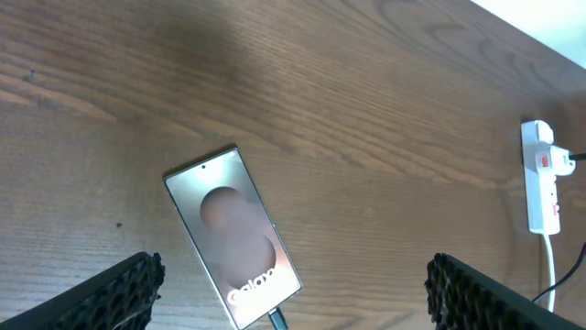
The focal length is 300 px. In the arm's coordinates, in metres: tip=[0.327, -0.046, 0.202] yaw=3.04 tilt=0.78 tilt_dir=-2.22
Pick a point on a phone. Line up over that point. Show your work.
Phone: at (293, 269)
Going straight down, the gripper lands at: (193, 238)
Gap right in the image ≈ 0.104 m
Gap up in the image ≈ -0.034 m
Image right, in the arm's axes = (cos(yaw), sin(yaw)) = (cos(3.04), sin(3.04)) = (-0.995, 0.101)
Image up, in the arm's axes = (-sin(yaw), cos(yaw)) = (-0.101, -0.995)
Move = gap right × image right + gap up × image up = 0.104 × (-0.995, 0.101) + (-0.034) × (-0.101, -0.995) = (-0.100, 0.044) m
New position = tip + move = (0.327, -0.046) + (-0.100, 0.044) = (0.227, -0.002) m
Length of the move = √((-0.100)² + 0.044²) = 0.109 m
Lined up before the move (within 0.02 m)? 0.109 ≥ 0.02, so no
